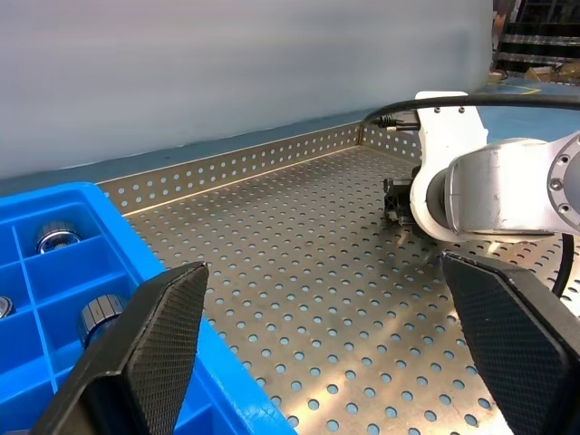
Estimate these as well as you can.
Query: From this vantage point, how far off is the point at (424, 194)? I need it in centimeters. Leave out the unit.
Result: 29.1
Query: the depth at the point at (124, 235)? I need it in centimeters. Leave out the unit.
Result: 23.5
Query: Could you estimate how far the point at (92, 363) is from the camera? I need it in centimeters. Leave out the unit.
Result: 6.1
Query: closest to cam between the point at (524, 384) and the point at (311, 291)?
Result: point at (524, 384)
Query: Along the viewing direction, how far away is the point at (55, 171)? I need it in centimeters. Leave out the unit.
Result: 44.6
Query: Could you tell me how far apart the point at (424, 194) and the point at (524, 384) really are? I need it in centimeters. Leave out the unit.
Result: 23.7
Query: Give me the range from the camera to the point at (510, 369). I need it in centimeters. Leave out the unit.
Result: 7.3
